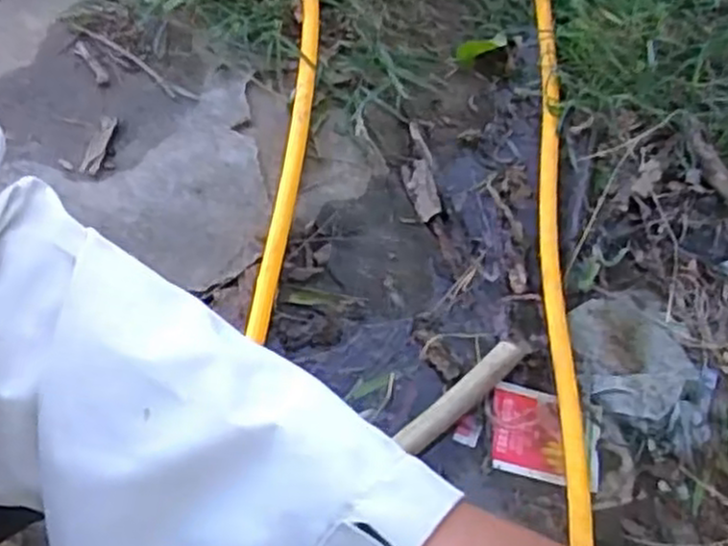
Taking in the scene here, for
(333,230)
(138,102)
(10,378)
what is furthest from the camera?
(138,102)

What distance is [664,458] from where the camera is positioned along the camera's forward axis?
763 millimetres

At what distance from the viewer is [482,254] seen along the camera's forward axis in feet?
2.83

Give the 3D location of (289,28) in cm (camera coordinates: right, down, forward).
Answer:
(-9.4, -30.8, 95.7)

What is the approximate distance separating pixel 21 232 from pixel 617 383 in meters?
0.64

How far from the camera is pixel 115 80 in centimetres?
95.3

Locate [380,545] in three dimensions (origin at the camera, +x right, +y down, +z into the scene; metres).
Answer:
(0.005, 0.086, 0.241)

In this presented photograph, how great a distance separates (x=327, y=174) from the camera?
874 mm

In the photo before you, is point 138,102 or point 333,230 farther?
point 138,102

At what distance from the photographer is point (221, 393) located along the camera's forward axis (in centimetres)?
27.7

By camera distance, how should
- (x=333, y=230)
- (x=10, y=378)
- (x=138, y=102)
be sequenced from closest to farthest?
(x=10, y=378)
(x=333, y=230)
(x=138, y=102)

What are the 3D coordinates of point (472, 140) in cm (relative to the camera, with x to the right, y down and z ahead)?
(13.6, -16.6, 95.4)

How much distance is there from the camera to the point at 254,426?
0.869 feet

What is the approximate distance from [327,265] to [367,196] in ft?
0.34

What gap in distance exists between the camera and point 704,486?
75.1 cm

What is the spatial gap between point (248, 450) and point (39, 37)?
0.90m

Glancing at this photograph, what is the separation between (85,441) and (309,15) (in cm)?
79.9

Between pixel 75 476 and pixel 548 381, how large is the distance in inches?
23.73

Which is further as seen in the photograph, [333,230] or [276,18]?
[276,18]

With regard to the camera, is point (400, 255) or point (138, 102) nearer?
point (400, 255)

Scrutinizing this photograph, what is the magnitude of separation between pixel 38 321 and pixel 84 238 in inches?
1.98

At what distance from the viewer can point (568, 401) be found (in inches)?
30.90

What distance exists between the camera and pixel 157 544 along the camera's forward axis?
26.4 centimetres
